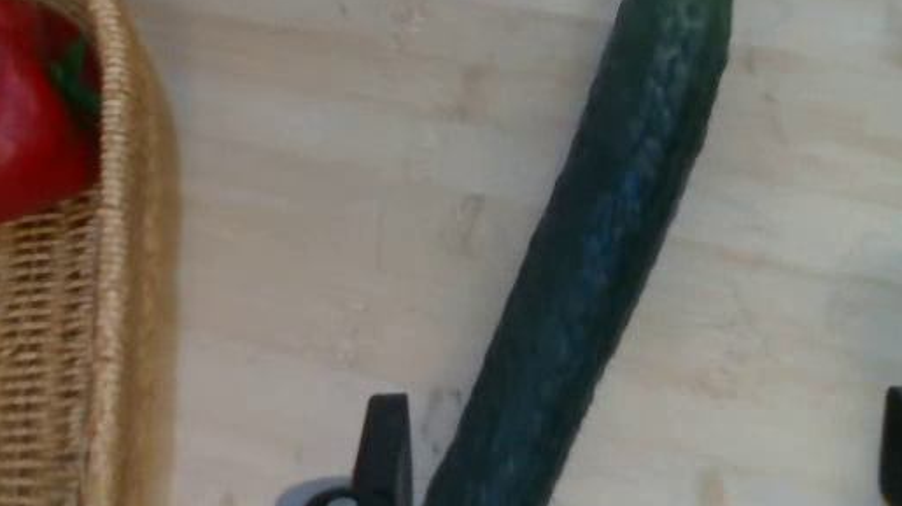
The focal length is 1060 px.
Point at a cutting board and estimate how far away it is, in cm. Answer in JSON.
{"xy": [375, 48], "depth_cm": 39.9}
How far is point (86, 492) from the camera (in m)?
0.293
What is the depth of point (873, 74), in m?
0.358
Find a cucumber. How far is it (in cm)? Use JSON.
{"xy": [643, 123], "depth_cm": 33.1}
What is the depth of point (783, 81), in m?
0.363
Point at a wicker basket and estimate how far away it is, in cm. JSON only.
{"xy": [20, 324], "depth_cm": 38.6}
